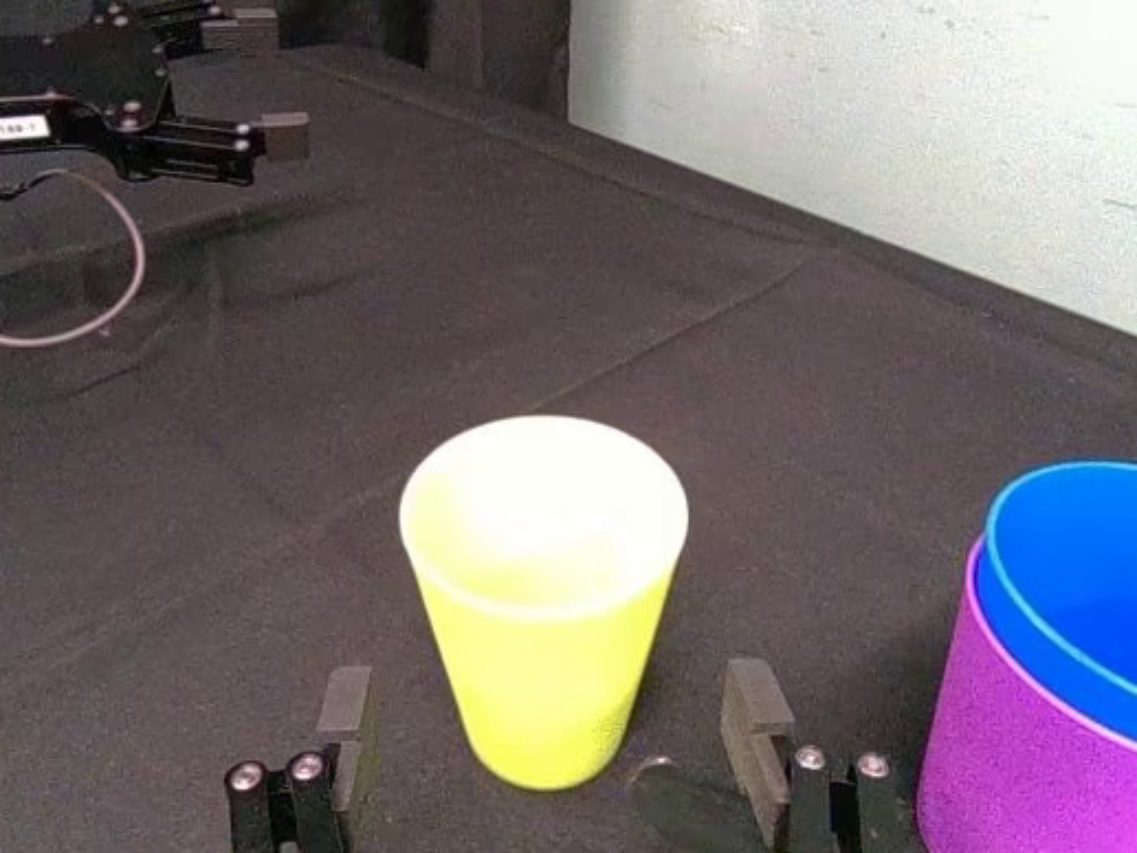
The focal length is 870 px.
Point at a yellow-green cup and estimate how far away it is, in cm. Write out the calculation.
Location: (546, 588)
Edge pixels: (511, 418), (617, 749)
Apparent size = √((617 − 511)² + (749 − 418)²) = 348 px
Real size ≈ 9.0 cm
Depth = focal length × real size ÷ apparent size = 870 × 9.0 ÷ 348 = 22.5 cm
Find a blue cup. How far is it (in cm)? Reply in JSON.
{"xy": [1100, 583], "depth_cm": 19.4}
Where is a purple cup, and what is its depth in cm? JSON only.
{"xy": [1032, 803], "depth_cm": 16.6}
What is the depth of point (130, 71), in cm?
34.7
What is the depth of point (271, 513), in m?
0.32
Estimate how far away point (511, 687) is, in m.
0.19
